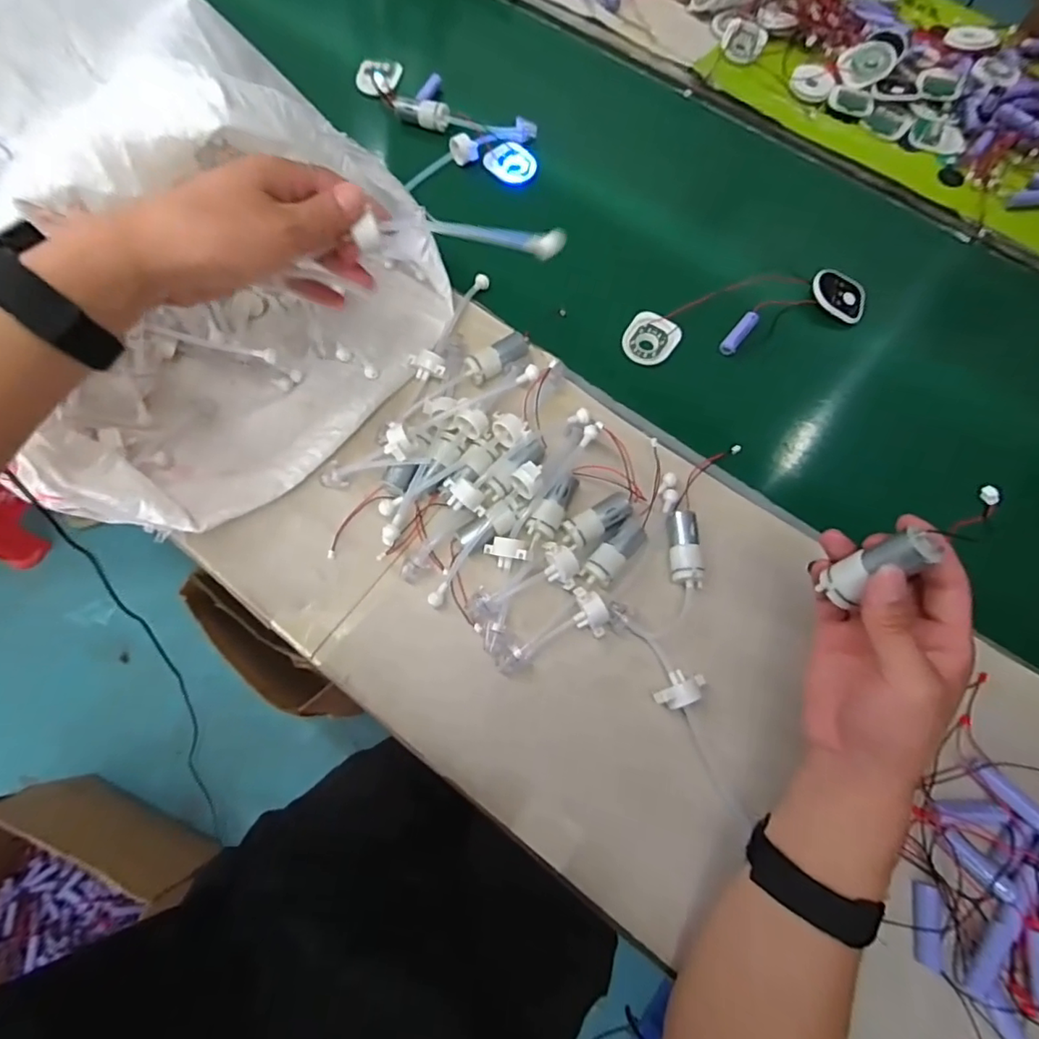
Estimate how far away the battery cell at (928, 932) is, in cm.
37.7
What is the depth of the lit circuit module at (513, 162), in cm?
62.5
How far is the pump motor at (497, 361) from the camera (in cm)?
51.9
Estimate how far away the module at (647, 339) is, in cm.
54.9
